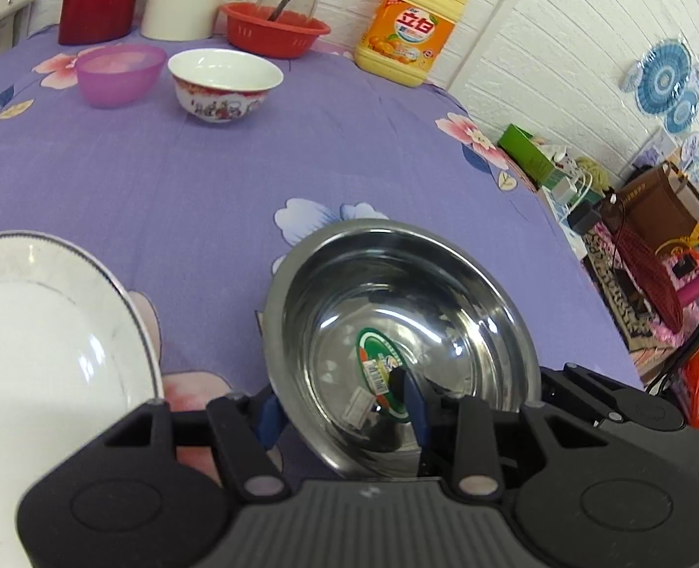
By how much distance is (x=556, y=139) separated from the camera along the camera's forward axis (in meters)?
0.90

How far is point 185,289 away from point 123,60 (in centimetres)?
30.8

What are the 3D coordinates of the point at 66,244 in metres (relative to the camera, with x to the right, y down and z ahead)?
(-0.135, -0.019, 0.134)

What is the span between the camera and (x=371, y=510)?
0.05 metres

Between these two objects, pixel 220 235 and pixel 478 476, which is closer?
pixel 478 476

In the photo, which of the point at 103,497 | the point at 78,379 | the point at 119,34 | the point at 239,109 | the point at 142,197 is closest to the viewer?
the point at 103,497

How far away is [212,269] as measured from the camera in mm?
209

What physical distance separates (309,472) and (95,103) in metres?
0.36

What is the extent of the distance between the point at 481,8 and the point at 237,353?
81.3cm

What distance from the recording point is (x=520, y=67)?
703 millimetres

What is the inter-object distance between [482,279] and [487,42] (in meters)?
0.74

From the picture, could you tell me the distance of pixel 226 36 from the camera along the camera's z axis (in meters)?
0.50

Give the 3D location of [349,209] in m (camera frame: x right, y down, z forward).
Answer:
(0.000, -0.061, 0.294)

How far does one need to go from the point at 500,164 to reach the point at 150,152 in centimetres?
47.9

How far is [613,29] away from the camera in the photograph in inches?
23.13

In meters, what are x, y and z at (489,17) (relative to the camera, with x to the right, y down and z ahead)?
(0.293, -0.586, 0.593)

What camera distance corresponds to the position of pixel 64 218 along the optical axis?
184 millimetres

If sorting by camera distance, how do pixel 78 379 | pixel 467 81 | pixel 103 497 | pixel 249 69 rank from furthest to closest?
pixel 467 81
pixel 249 69
pixel 78 379
pixel 103 497

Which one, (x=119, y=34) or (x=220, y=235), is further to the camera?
(x=119, y=34)

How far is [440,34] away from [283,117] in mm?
397

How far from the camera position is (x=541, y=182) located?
747 mm

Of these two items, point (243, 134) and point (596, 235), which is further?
point (596, 235)

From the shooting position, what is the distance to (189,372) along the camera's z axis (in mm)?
165
